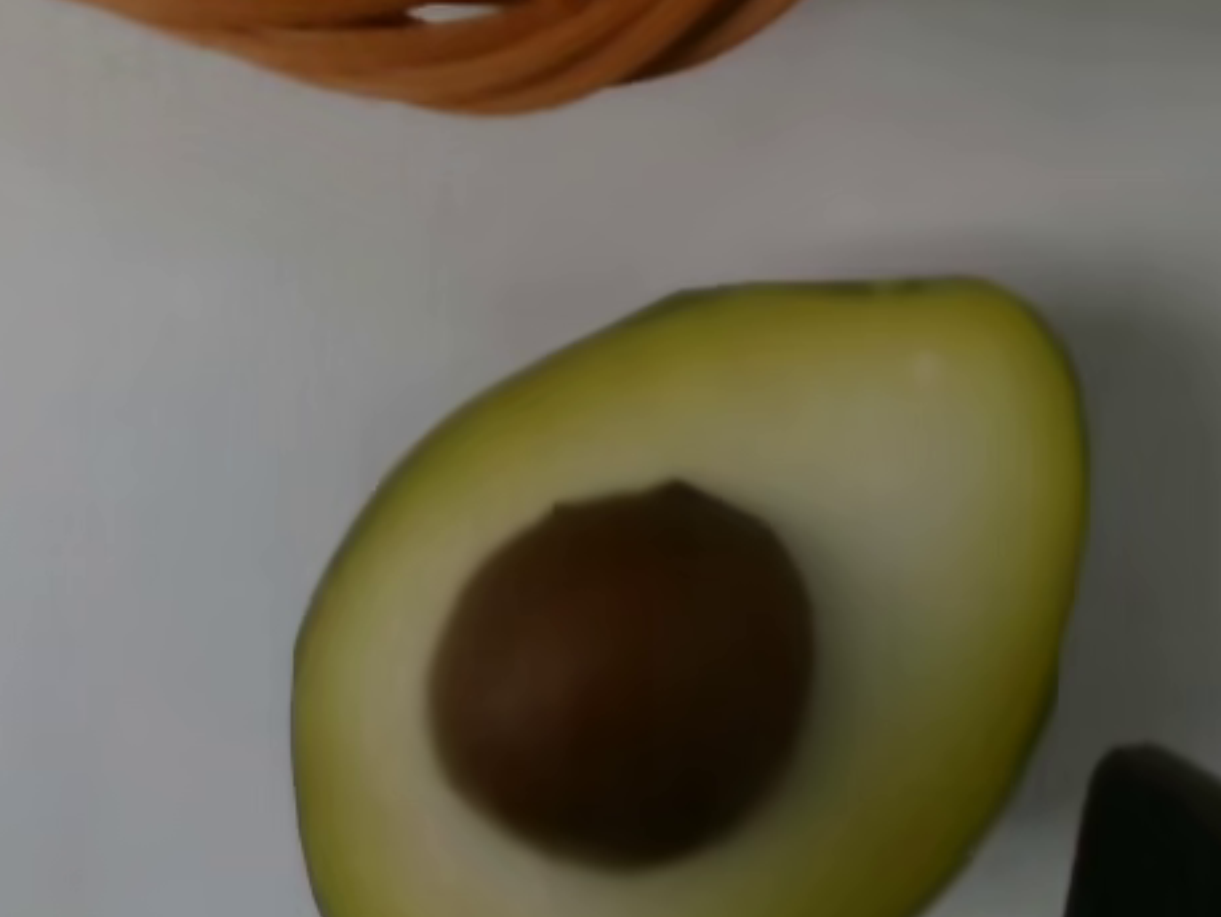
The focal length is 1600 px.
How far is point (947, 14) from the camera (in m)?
0.175
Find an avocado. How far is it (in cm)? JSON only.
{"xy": [675, 659], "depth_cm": 14.9}
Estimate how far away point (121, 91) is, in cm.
19.2
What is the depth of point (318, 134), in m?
0.189
